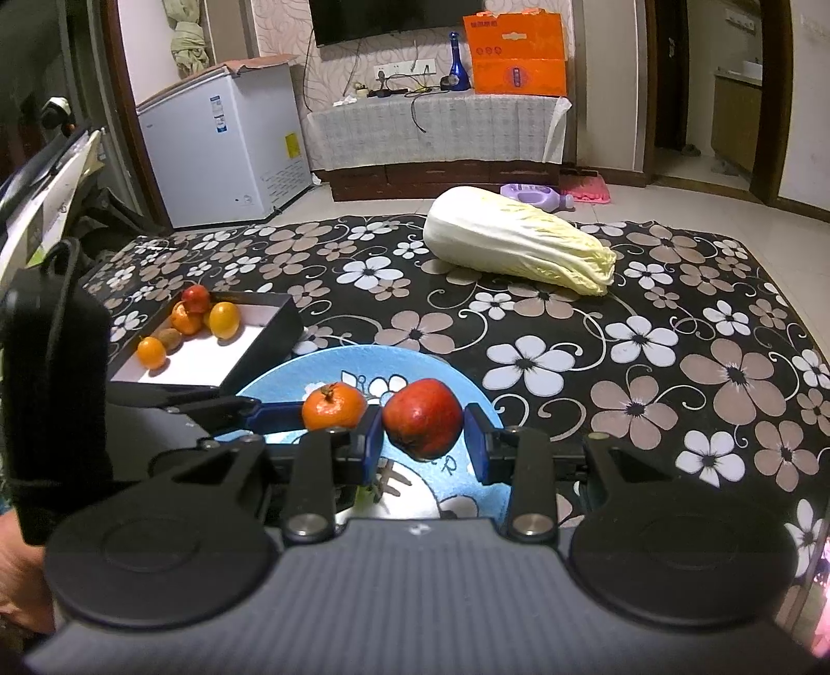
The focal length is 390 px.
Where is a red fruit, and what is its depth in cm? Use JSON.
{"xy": [425, 416], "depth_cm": 13.3}
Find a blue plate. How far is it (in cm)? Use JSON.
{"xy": [442, 488], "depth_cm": 21.9}
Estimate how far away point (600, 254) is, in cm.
33.8
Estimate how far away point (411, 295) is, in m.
0.398
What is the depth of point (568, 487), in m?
0.212
